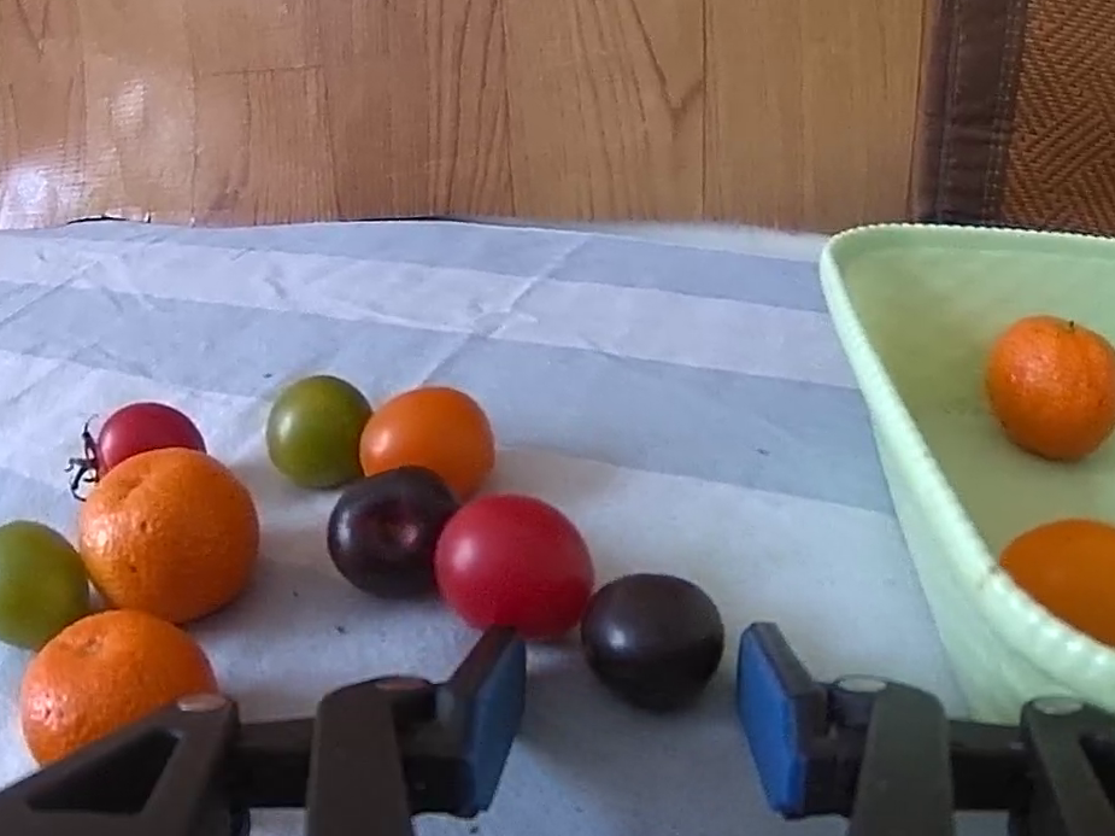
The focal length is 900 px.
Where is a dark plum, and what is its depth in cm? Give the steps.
Position in the image: (652, 639)
Opposite edges: (595, 593), (709, 681)
Span in the image = sqrt((709 - 595)^2 + (681 - 593)^2) = 144 px
True span ≈ 2.6 cm
Depth = focal length * true span / span in the image = 900 * 2.6 / 144 = 16.2 cm
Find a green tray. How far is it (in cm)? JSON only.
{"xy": [904, 431], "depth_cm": 14.2}
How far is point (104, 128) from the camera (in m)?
0.43
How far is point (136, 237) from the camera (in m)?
0.42
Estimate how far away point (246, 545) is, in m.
0.18
